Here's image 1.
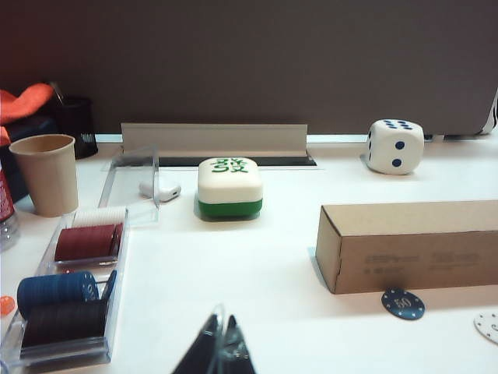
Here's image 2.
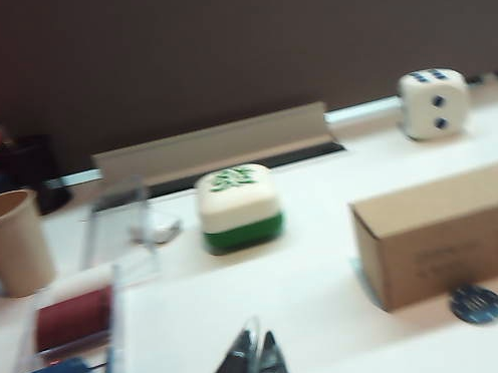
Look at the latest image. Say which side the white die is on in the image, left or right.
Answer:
right
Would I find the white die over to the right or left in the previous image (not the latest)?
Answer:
right
